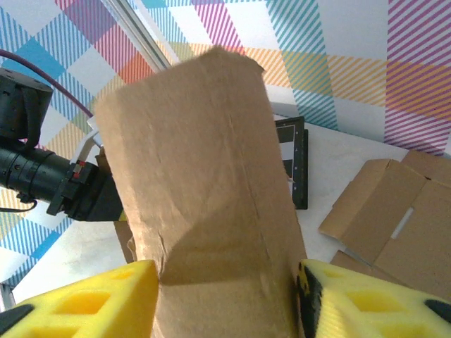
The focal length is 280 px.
If the goal is to get the box at (390, 217) farther from the photo's vertical midline, should I tap its right or left side? left
To get the box at (390, 217) centred in the shot as soon as possible, should the camera turn right or left? right
